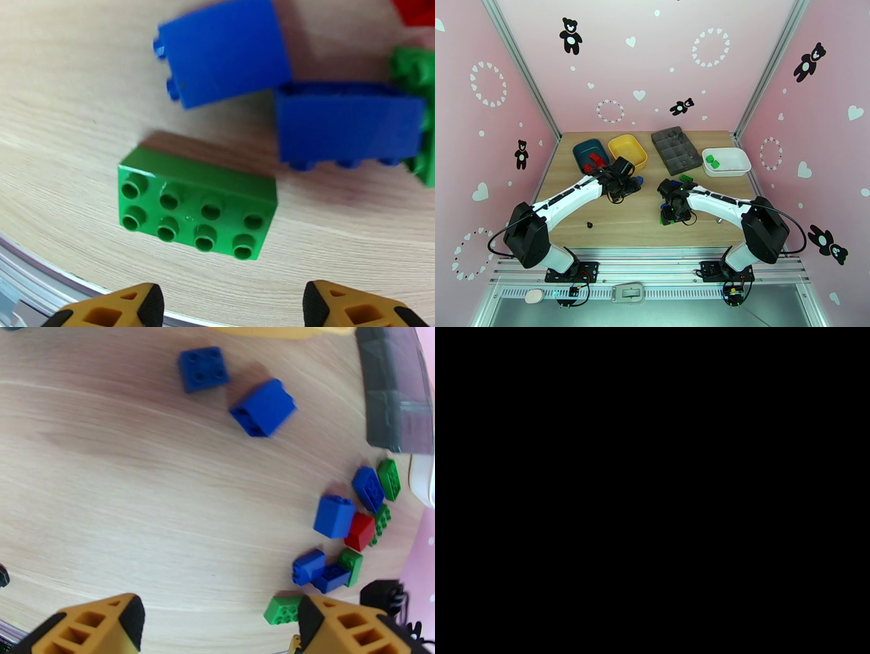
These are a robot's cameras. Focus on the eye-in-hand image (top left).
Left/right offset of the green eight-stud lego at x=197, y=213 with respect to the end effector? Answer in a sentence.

I'd say 1.4 centimeters to the left.

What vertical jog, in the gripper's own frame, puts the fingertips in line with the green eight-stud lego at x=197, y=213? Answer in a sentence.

Jog 2.3 centimeters up.

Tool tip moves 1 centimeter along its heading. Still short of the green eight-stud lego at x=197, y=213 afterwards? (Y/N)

Y

